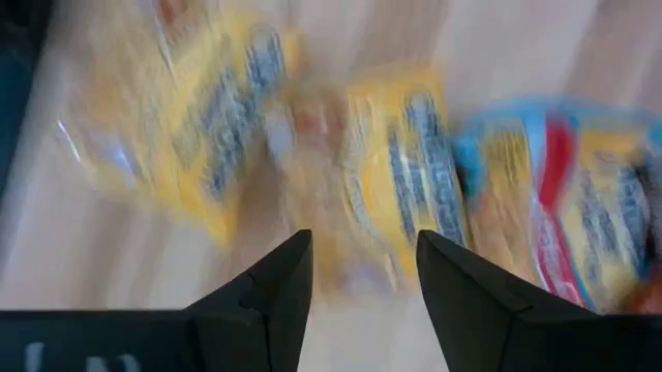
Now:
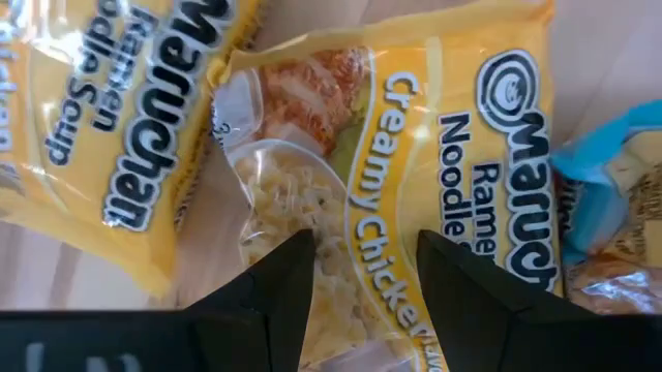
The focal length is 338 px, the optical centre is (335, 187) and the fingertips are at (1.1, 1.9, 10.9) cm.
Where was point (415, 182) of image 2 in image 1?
[376, 157]
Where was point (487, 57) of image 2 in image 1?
[407, 90]
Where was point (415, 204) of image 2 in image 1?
[377, 169]
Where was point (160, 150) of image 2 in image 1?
[233, 140]
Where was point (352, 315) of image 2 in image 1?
[351, 252]
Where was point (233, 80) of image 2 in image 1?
[276, 107]
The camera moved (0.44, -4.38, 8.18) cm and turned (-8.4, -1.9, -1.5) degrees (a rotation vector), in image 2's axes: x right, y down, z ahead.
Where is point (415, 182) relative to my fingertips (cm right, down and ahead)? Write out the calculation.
In image 1: (376, 157)
Lens distortion: small
Corrected for the turn = (376, 157) rotated by (8.4, 1.9, 1.5) degrees = (390, 107)
Parallax in y = 107 - 182 = -75 px
Pixels from centre = 107 - 187 = -80 px
Depth = (focal length * move down - pixels from centre * move ahead) / parallax = (338 * (-4.38) - (-80) * 8.18) / (-75) = (-1480.44 - (-654.4)) / (-75) = -826.04 / (-75) = 11.0 cm
Right of the camera = (x - centre x) * depth / focal length = (415 - 335) * 11.0 / 338 = 2.6 cm
Down from the camera = (y - centre y) * depth / focal length = (182 - 187) * 11.0 / 338 = -0.2 cm
Offset = (right, down, depth) - fingertips = (2.6, -0.2, 11.0) - (1.1, 1.9, 10.9) = (1.5, -2.1, 0.1) cm
Between the fingers? no
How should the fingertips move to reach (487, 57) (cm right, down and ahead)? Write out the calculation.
In image 1: (407, 90)
Lens distortion: small
Corrected for the turn = (407, 90) rotated by (8.4, 1.9, 1.5) degrees = (427, 35)
Parallax in x = 427 - 487 = -60 px
Pixels from centre = 427 - 335 = 92 px
Depth = (focal length * move right - pixels from centre * move ahead) / parallax = (338 * 0.44 - 92 * 8.18) / (-60) = (148.72 - 752.56) / (-60) = -603.84 / (-60) = 10.1 cm
Right of the camera = (x - centre x) * depth / focal length = (487 - 335) * 10.1 / 338 = 4.5 cm
Down from the camera = (y - centre y) * depth / focal length = (57 - 187) * 10.1 / 338 = -3.9 cm
Offset = (right, down, depth) - fingertips = (4.5, -3.9, 10.1) - (1.1, 1.9, 10.9) = (3.4, -5.8, -0.8) cm
Between the fingers? no
